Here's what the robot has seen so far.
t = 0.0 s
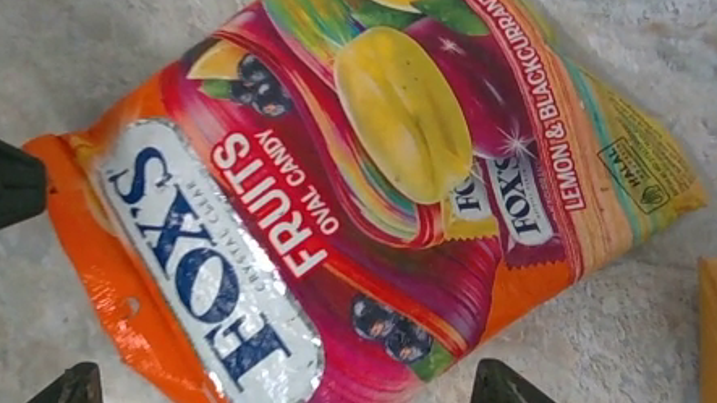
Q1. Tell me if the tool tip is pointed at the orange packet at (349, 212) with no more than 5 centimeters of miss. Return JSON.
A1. {"answer": true}

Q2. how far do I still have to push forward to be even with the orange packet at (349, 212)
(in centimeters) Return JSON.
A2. {"answer_cm": 8.3}

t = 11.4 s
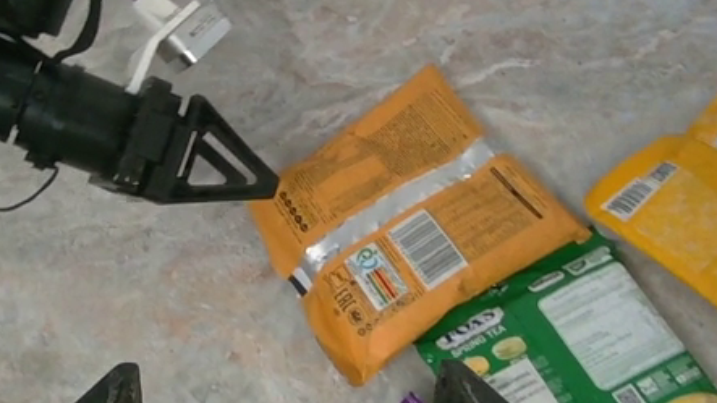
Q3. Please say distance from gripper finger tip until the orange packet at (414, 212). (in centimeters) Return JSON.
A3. {"answer_cm": 31.7}

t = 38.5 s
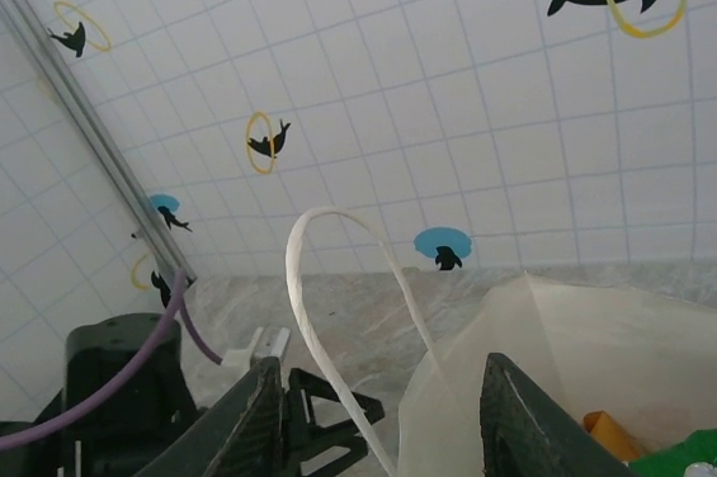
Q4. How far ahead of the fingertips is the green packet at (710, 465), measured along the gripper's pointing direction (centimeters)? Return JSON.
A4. {"answer_cm": 5.0}

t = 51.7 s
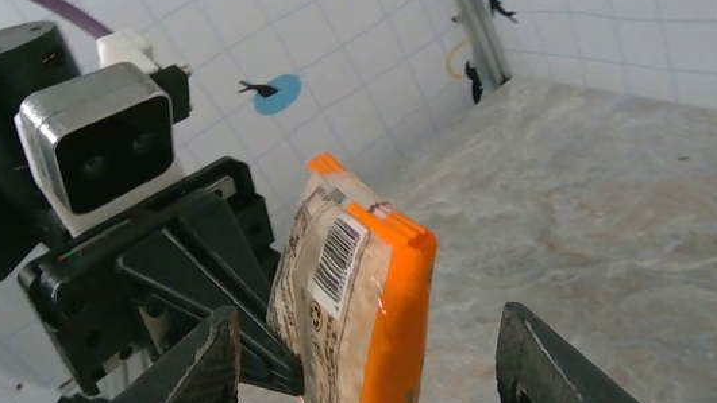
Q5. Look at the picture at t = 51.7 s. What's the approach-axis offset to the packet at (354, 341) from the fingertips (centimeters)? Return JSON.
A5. {"answer_cm": 2.1}

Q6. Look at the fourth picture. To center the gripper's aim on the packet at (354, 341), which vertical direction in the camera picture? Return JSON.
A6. {"answer": "down"}

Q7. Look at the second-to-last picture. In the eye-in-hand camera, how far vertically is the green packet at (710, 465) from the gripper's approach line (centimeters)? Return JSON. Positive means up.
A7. {"up_cm": -9.2}

